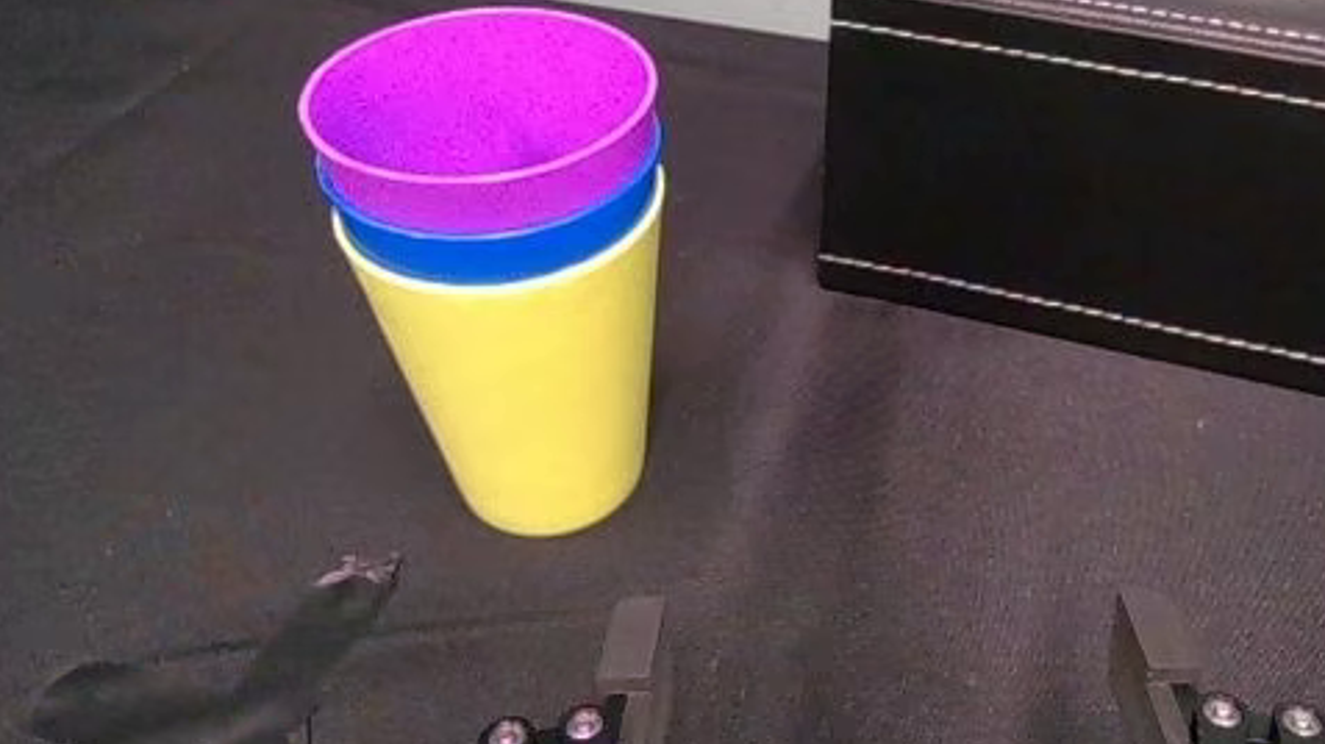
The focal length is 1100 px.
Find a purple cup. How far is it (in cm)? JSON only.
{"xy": [473, 120], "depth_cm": 22.9}
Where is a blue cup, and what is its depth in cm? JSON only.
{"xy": [456, 259], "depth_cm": 18.8}
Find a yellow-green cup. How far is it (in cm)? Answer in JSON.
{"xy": [523, 370], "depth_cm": 20.9}
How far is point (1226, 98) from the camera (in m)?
0.249
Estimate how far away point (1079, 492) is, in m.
0.266
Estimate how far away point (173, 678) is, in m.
0.220
